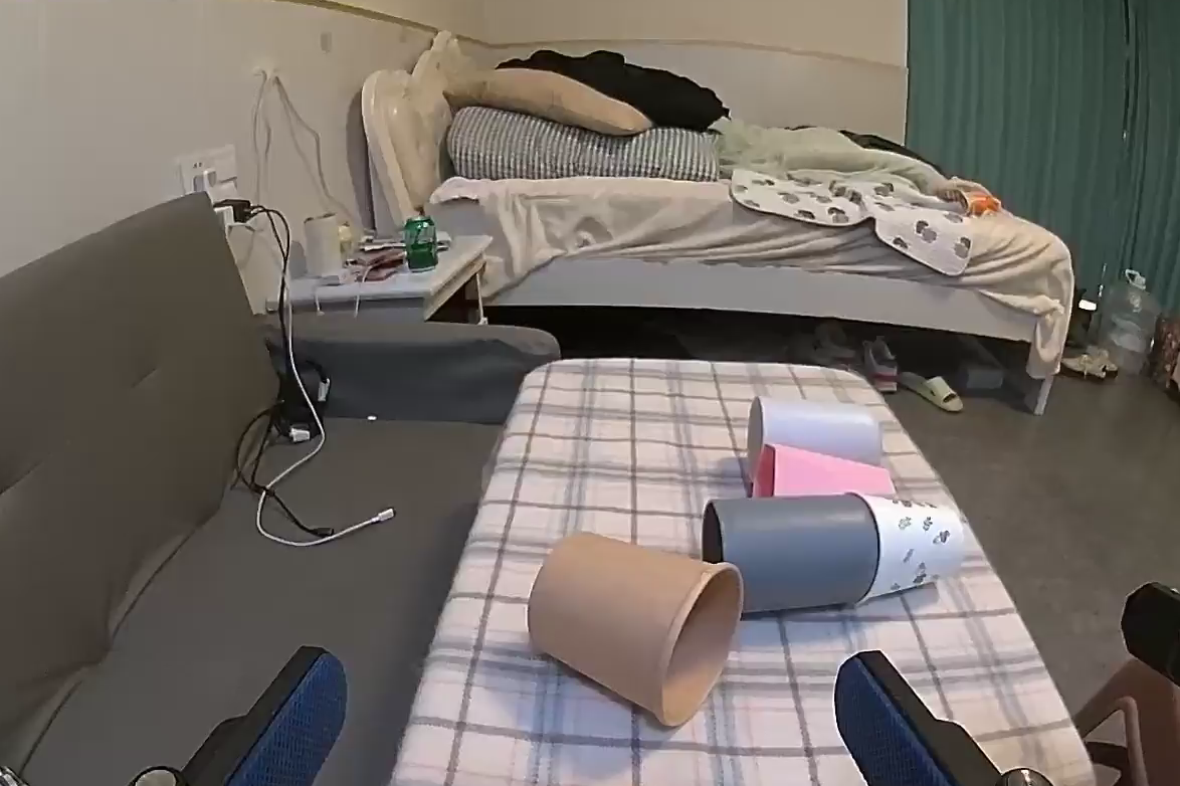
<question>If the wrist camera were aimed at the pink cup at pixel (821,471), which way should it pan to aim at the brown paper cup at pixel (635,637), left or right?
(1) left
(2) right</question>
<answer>1</answer>
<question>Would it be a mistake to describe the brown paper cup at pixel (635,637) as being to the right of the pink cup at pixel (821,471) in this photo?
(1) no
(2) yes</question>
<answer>2</answer>
